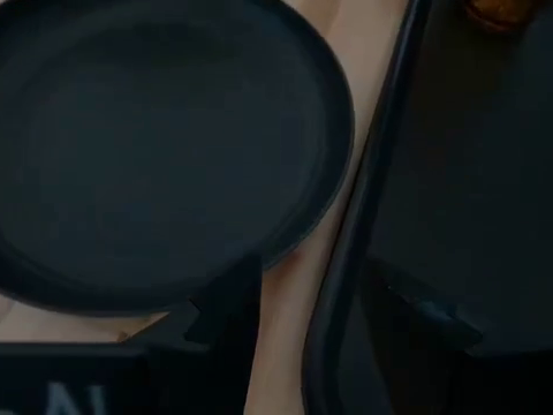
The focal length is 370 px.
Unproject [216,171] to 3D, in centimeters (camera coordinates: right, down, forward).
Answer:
(-3.8, -2.3, 23.6)

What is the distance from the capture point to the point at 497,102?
0.281 metres

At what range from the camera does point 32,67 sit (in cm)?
25.6

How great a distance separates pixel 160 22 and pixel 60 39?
71 mm

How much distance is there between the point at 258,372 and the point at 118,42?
24.8cm

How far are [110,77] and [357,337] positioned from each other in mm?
236

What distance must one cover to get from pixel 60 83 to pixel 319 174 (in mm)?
188

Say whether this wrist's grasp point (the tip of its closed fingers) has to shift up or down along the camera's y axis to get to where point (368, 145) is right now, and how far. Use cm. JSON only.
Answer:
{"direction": "up", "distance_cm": 6.1}

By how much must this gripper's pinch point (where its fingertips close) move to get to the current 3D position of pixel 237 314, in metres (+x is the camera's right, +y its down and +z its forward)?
(-0.019, 0.000, -0.037)

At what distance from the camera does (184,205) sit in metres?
0.224

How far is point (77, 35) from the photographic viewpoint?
10.63 inches

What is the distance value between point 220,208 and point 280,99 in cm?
8.9

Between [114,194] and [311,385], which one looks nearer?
[311,385]

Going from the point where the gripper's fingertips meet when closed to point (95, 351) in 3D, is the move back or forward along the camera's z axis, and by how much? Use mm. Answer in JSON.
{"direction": "back", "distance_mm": 73}

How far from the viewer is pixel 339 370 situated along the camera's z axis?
0.638 feet

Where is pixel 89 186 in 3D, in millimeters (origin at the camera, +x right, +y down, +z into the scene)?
(-112, -13, 225)

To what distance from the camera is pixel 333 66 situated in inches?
9.68

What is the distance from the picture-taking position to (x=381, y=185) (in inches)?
9.55

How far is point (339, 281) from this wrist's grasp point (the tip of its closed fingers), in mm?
102

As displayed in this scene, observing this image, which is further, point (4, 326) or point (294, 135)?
point (294, 135)

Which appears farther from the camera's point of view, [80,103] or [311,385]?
[80,103]

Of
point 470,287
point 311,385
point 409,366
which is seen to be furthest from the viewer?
point 470,287

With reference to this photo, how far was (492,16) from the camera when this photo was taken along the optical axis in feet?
1.014

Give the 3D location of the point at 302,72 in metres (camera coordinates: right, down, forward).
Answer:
(0.018, -0.094, 0.258)

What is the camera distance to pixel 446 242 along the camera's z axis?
0.230 metres

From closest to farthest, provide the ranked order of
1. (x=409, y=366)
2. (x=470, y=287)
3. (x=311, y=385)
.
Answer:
(x=409, y=366) < (x=311, y=385) < (x=470, y=287)

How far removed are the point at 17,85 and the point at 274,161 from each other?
0.589ft
